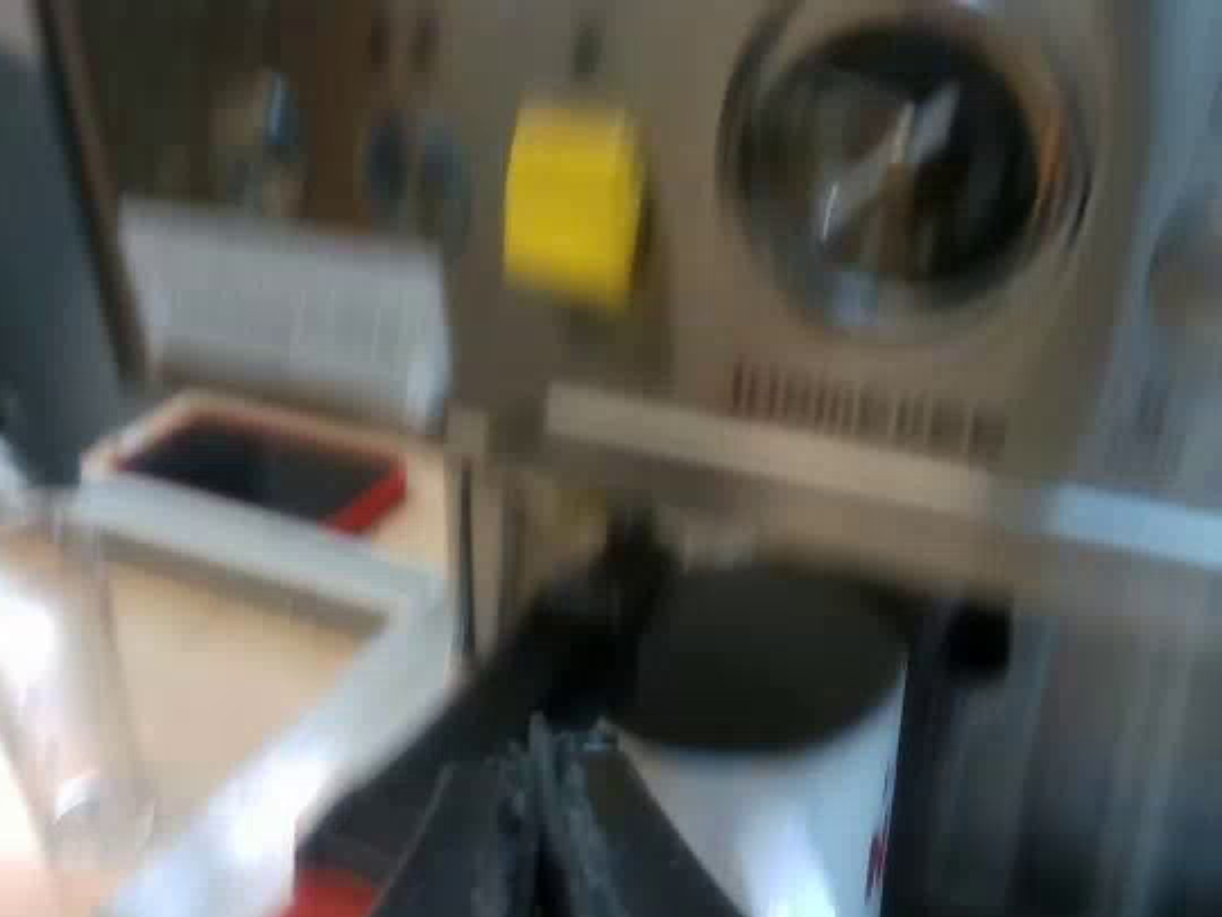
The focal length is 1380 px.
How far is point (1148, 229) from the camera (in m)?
0.17
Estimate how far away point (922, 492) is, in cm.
20.1
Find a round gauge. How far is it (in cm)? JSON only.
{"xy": [897, 170], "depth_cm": 18.1}
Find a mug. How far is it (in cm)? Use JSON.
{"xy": [761, 714], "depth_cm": 29.0}
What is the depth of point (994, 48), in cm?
16.8
